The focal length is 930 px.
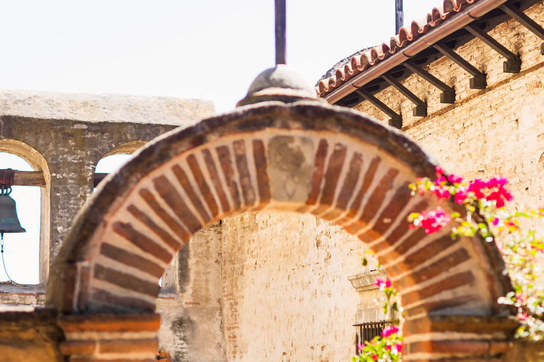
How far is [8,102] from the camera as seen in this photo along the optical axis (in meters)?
12.8

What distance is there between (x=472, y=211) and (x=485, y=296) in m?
0.40

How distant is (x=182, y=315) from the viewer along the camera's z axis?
13.4 meters

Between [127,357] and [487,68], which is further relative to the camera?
[487,68]

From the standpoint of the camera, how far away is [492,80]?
8261 millimetres

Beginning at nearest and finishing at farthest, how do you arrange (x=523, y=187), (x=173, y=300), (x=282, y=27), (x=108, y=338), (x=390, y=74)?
(x=108, y=338) < (x=282, y=27) < (x=523, y=187) < (x=390, y=74) < (x=173, y=300)

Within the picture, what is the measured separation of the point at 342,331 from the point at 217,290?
371 centimetres

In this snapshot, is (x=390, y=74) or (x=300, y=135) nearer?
(x=300, y=135)

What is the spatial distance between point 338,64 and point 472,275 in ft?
31.1

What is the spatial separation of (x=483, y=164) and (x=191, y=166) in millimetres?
4765

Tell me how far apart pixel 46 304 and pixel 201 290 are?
9.47m

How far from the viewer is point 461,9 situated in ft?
24.5

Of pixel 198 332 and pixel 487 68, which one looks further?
pixel 198 332

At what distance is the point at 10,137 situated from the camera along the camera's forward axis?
40.8ft

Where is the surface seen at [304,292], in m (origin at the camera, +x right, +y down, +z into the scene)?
(0.39, 1.36, 11.40)

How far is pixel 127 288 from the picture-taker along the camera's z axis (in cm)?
406

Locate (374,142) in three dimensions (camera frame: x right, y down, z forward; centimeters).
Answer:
(46, -18, 421)

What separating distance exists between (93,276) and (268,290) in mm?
8409

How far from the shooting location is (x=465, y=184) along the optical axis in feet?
13.8

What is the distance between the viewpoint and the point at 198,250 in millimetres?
13608

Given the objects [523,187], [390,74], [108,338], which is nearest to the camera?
[108,338]

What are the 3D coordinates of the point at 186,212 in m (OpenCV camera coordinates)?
(-0.37, 0.14, 4.16)

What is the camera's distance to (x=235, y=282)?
1330cm
